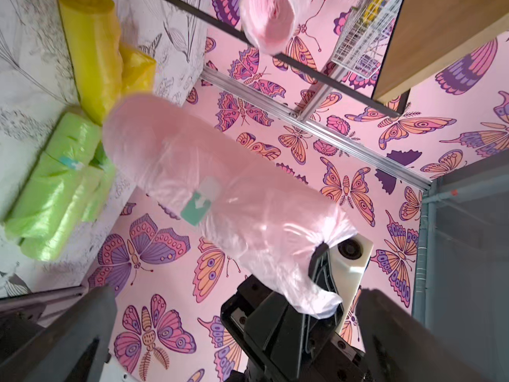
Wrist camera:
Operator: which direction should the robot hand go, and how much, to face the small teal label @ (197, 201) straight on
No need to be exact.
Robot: 22 mm to the left, 4 mm up
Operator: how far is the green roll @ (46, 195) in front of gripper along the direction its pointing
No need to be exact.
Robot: 187 mm
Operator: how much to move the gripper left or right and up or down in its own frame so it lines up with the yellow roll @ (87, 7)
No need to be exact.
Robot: 144 mm to the left, 95 mm up
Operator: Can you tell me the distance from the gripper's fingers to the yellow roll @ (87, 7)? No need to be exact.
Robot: 279 mm
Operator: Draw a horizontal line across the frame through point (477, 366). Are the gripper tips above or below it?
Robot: above
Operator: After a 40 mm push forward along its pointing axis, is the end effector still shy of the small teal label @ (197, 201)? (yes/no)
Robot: yes
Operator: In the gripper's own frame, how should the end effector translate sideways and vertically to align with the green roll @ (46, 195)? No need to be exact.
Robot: 222 mm to the left, 86 mm down
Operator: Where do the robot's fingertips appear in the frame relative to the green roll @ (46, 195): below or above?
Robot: below
